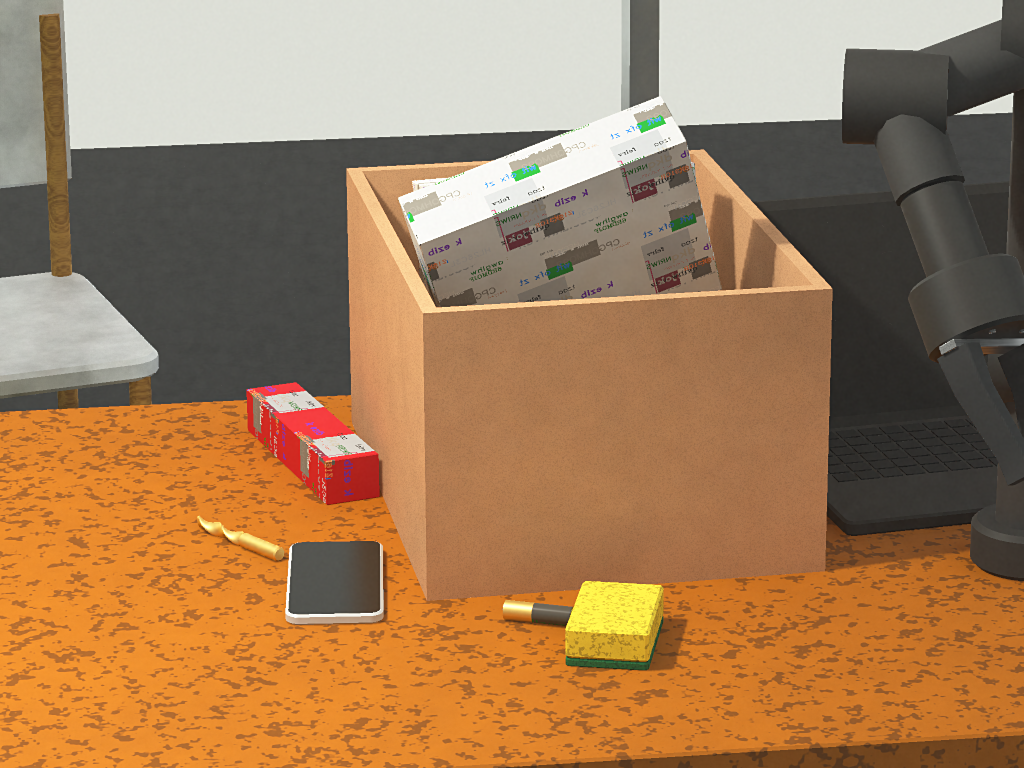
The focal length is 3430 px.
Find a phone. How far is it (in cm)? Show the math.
Position in the image: (335, 583)
Opposite edges: (287, 583), (382, 583)
Size in the image = 382 − 287 = 95 px
Physical size ≈ 7.0 cm
Depth = focal length × physical size / size in the image = 3430 × 7.0 / 95 = 252.7 cm
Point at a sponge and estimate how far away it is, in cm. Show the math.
Position in the image: (614, 625)
Opposite edges: (568, 622), (660, 628)
Size in the image = √((660 − 568)² + (628 − 622)²) = 92 px
Physical size ≈ 6.7 cm
Depth = focal length × physical size / size in the image = 3430 × 6.7 / 92 = 249.8 cm
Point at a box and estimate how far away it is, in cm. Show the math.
Position in the image: (313, 443)
Opposite edges: (289, 469), (335, 417)
Size in the image = √((335 − 289)² + (469 − 417)²) = 69 px
Physical size ≈ 5.6 cm
Depth = focal length × physical size / size in the image = 3430 × 5.6 / 69 = 278.4 cm
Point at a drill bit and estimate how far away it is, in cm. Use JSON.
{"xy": [243, 540], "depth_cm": 259.2}
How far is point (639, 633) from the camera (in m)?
2.367
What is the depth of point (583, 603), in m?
2.416
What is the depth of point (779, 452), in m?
2.511
